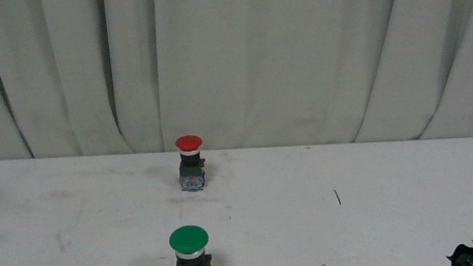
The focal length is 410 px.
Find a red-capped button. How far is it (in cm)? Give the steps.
Position in the image: (189, 142)
Edges: (175, 143), (201, 143)
Size in the image = 201 − 175 = 26 px
Real size ≈ 3.7 cm
Depth = focal length × real size / size in the image = 410 × 3.7 / 26 = 58.3 cm
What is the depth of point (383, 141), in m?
0.730
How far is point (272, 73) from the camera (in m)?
0.636
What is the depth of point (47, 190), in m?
0.628
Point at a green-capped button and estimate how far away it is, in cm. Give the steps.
Position in the image: (189, 239)
Edges: (169, 240), (207, 240)
Size in the image = 207 − 169 = 38 px
Real size ≈ 3.8 cm
Depth = focal length × real size / size in the image = 410 × 3.8 / 38 = 41.0 cm
